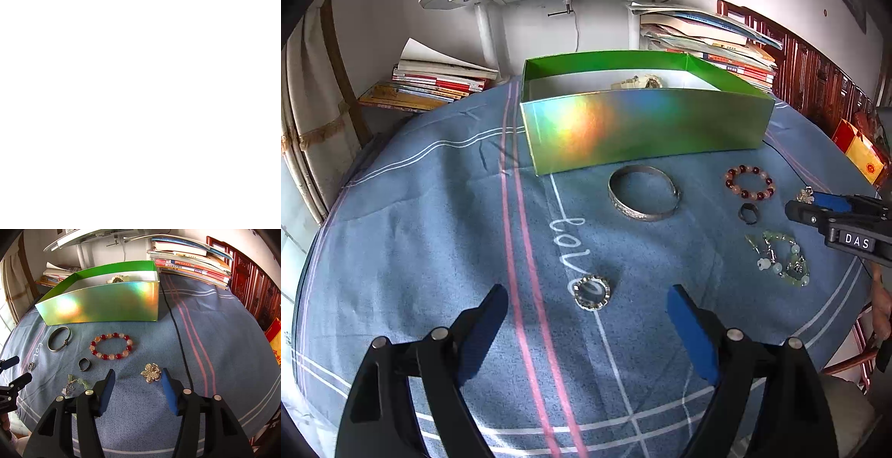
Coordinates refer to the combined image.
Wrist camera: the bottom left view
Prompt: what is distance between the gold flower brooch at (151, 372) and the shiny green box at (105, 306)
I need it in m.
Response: Roughly 0.124 meters.

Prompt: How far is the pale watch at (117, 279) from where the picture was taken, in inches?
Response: It's roughly 10.0 inches from the lens.

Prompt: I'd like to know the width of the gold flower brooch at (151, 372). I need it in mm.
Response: Probably around 21 millimeters.

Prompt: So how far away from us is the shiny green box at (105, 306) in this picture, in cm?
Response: I'd estimate 16.4 centimeters.

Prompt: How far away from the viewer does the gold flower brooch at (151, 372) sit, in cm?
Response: I'd say 12.5 centimeters.

